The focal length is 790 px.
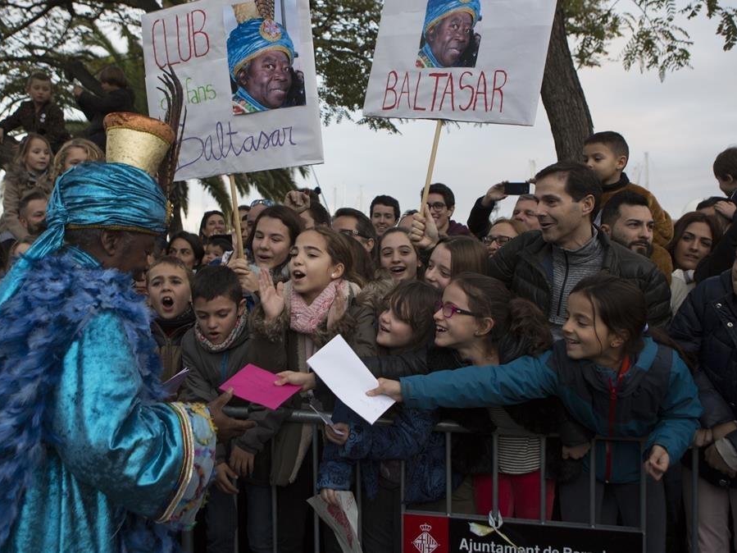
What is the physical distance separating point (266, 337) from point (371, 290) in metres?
0.60

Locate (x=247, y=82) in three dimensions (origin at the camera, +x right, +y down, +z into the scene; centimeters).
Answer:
(-82, -131, 529)

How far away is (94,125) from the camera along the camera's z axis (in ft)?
25.9

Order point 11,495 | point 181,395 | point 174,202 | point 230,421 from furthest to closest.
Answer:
1. point 174,202
2. point 181,395
3. point 230,421
4. point 11,495

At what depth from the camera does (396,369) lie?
144 inches

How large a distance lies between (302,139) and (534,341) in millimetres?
2298

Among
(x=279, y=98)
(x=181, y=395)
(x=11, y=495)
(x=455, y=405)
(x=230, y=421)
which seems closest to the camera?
(x=11, y=495)

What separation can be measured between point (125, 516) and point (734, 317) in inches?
108

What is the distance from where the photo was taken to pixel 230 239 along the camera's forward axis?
7.71 metres

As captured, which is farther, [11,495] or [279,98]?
[279,98]

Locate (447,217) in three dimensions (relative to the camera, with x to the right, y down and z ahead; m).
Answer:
(0.72, -0.55, 7.25)

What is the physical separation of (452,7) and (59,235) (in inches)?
132

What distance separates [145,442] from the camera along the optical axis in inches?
86.1

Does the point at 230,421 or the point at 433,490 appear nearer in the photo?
the point at 230,421

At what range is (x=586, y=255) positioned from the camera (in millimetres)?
4106

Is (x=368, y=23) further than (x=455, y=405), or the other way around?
(x=368, y=23)

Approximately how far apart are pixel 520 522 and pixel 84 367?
1927mm

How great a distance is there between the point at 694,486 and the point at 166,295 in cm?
320

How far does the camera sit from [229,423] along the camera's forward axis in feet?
8.66

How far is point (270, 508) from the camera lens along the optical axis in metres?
3.91

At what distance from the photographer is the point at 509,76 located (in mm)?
4835

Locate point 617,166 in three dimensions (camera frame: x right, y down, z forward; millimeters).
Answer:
(1642, -727, 5250)

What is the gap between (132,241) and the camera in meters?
2.43
